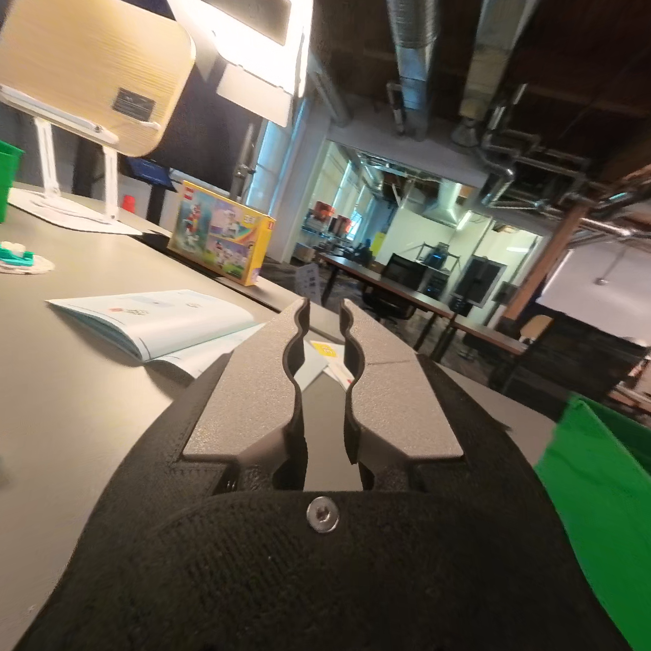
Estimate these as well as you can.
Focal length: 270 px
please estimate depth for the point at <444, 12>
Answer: Roughly 272.7 cm.
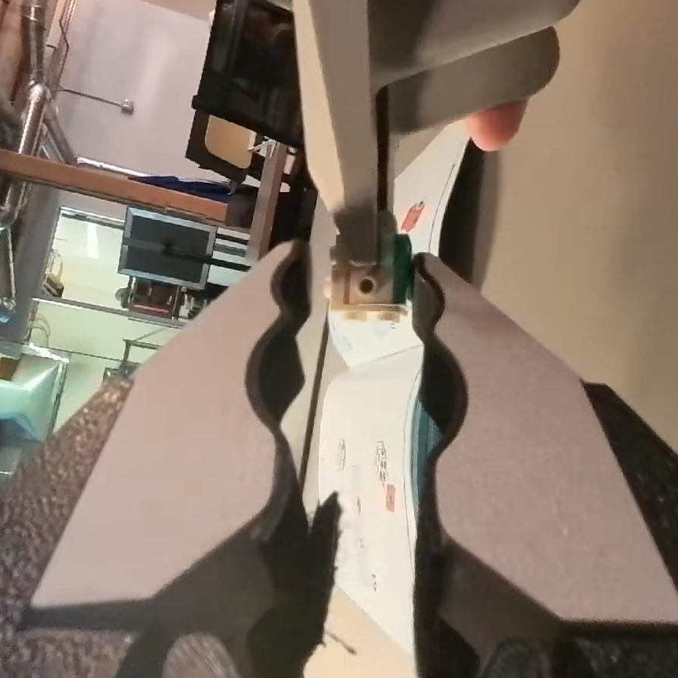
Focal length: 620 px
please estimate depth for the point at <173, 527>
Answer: Roughly 7.3 cm.
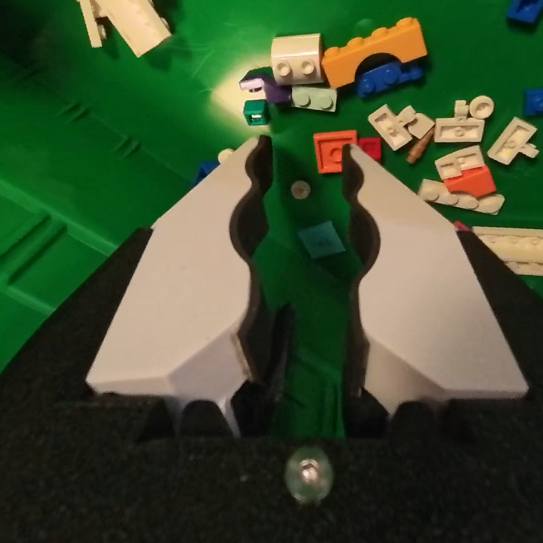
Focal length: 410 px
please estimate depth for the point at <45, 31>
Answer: Roughly 14.1 cm.
